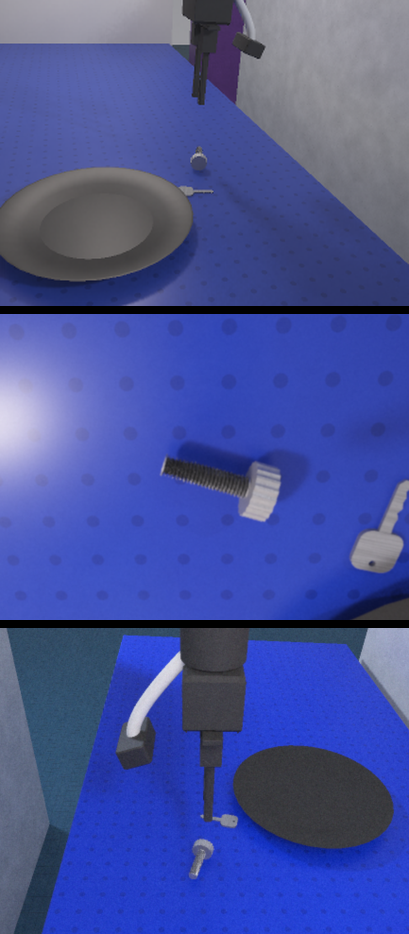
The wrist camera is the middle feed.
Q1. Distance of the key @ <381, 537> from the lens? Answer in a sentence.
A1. It's about 21.9 centimetres away.

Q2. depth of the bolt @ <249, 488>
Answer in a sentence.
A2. The bolt @ <249, 488> sits about 19.0 centimetres away.

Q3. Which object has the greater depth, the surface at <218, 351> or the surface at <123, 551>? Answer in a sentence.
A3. That would be the surface at <123, 551>.

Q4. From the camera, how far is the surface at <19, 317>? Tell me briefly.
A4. About 18.2 centimetres from the camera.

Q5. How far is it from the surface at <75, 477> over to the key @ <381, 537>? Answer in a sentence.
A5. I get 17.5 centimetres.

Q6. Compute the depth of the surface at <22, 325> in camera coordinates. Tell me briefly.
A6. Close to 18.3 centimetres.

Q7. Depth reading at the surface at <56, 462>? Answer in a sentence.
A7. It's roughly 20.6 centimetres from the lens.

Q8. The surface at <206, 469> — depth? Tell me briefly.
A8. Close to 19.2 centimetres.

